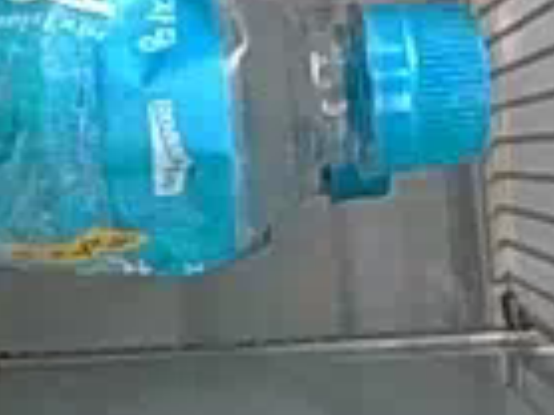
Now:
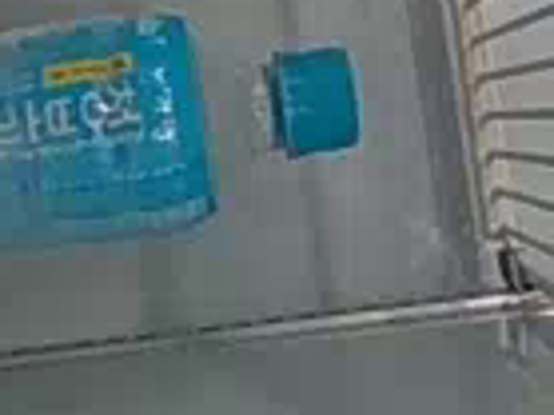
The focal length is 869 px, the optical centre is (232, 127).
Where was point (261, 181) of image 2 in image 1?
[300, 224]
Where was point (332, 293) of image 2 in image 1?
[354, 322]
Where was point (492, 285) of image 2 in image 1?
[494, 323]
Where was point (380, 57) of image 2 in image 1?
hidden
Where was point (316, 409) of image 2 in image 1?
[339, 411]
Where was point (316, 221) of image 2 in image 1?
[344, 258]
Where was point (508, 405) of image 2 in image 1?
out of view
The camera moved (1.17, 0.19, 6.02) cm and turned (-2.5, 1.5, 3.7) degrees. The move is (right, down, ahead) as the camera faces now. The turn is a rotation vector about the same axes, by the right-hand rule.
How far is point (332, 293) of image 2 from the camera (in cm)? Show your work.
Match in image 1: (354, 322)
Lens distortion: small
Without the rotation = (354, 322) rotated by (2.5, -1.5, -3.7) degrees = (341, 275)
Disparity in y = 275 - 293 = -18 px
Pixels from centre = 275 - 127 = 148 px
Depth = (focal length * move down - pixels from centre * move ahead) / disparity = (869 * 0.19 - 148 * 6.02) / (-18) = (165.11 - 890.96) / (-18) = -725.85 / (-18) = 40.3 cm
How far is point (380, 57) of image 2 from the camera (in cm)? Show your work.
Match in image 1: hidden, so can't triangulate
Depth: about 40.6 cm
